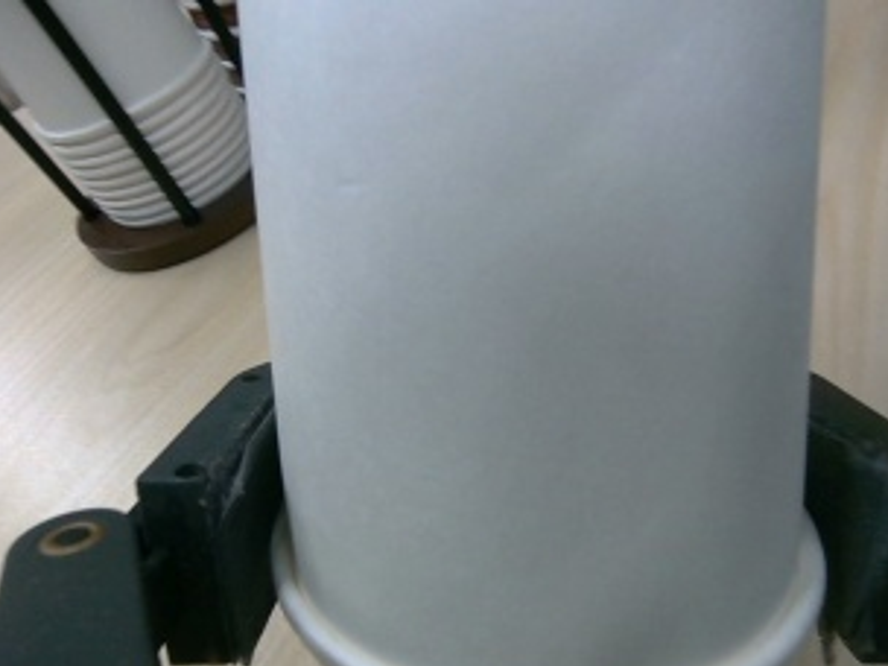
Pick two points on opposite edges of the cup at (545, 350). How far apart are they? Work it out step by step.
Physical size ≈ 5.6 cm
Edge pixels: (273, 350), (807, 350)
Size in pixels = 807 - 273 = 534 px
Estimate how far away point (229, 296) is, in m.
0.234
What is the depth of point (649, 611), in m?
0.061
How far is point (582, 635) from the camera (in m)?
0.061
